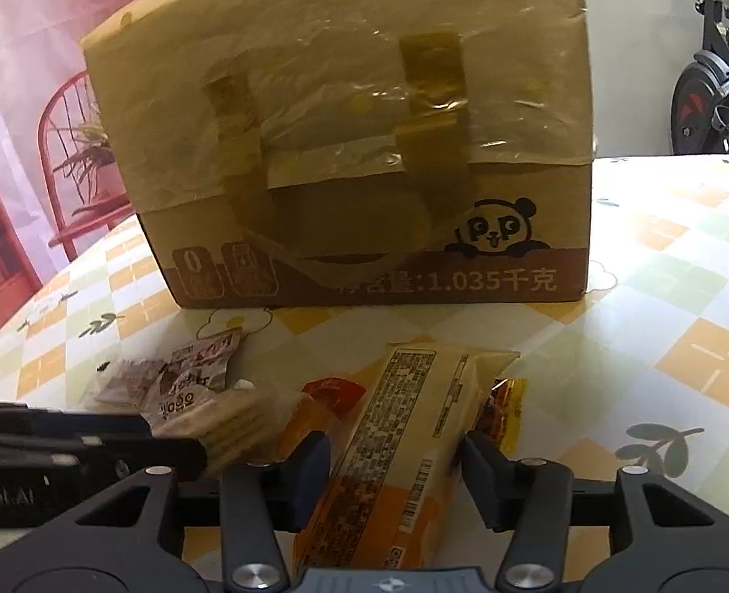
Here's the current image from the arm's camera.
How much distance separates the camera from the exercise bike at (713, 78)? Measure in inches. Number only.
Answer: 36.1
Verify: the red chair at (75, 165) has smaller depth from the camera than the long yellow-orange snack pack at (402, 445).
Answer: Nope.
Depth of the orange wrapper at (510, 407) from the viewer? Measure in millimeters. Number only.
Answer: 185
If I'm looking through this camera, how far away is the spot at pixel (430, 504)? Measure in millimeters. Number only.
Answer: 112
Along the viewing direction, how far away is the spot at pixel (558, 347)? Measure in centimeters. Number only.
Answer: 21.9
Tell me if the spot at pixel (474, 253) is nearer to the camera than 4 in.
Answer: Nope.
